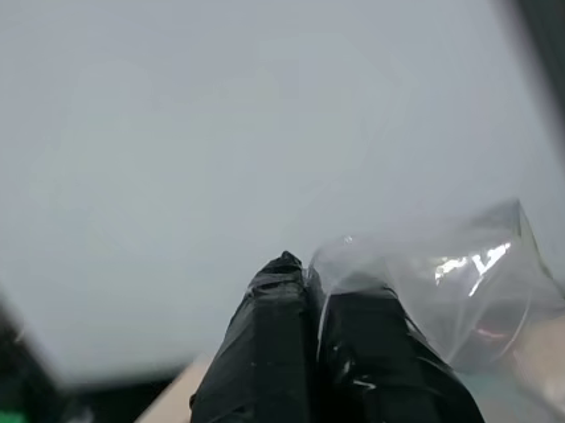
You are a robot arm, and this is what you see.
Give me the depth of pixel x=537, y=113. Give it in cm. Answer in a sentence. It's roughly 55.5 cm from the lens.
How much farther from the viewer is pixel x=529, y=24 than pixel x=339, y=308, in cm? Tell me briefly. Estimated 46.5 cm.
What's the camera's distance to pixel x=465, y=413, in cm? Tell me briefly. Somewhere near 6.1 cm.
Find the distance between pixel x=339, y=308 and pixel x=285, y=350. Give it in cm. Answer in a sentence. The distance is about 1.1 cm.
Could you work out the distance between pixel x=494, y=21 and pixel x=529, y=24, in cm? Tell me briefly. Straight line: 3.3 cm.
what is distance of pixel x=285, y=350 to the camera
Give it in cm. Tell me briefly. Close to 6.5 cm.
